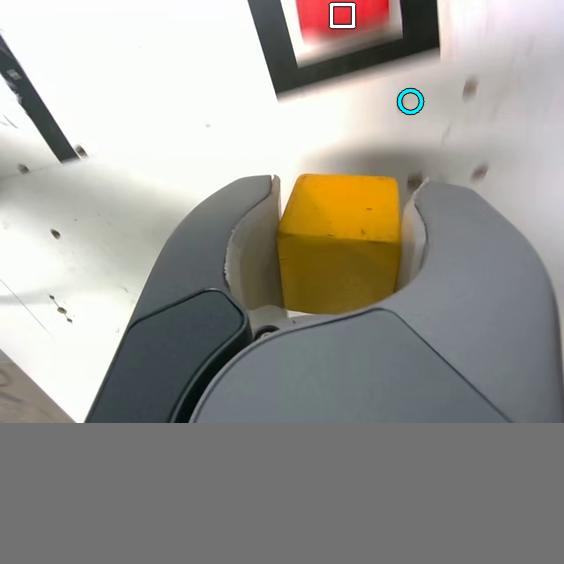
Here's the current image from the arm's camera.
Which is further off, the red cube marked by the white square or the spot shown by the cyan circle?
spot shown by the cyan circle
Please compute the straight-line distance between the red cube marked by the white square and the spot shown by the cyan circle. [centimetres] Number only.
6.7
